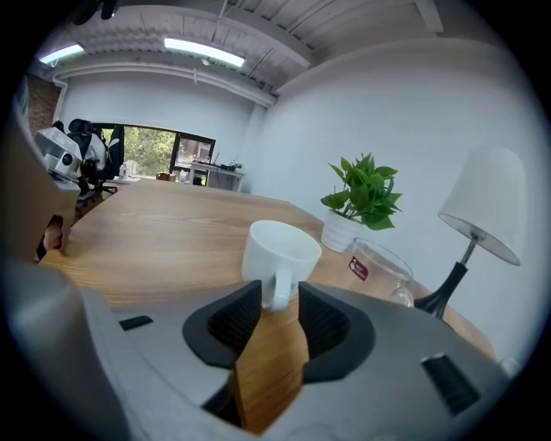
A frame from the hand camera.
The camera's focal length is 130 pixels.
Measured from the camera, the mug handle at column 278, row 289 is 9.4 cm away.
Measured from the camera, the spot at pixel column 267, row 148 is 217.1 cm away.
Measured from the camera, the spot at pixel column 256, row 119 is 247.5 cm away.
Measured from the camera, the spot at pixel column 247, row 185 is 275.5 cm away.
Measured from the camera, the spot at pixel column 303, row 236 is 16.1 cm away.
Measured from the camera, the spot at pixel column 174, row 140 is 219.4 cm away.
